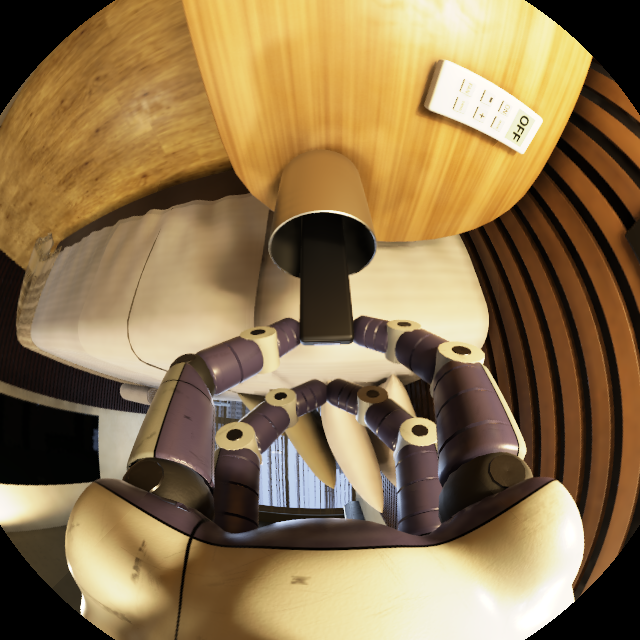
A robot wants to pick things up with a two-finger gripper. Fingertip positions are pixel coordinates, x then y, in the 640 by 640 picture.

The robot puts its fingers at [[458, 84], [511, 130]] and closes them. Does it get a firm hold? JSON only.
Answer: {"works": false, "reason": "too_narrow"}

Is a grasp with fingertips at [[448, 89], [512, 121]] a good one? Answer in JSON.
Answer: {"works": false, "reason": "too_narrow"}

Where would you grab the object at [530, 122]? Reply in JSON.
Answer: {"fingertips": [[473, 136], [499, 78]]}

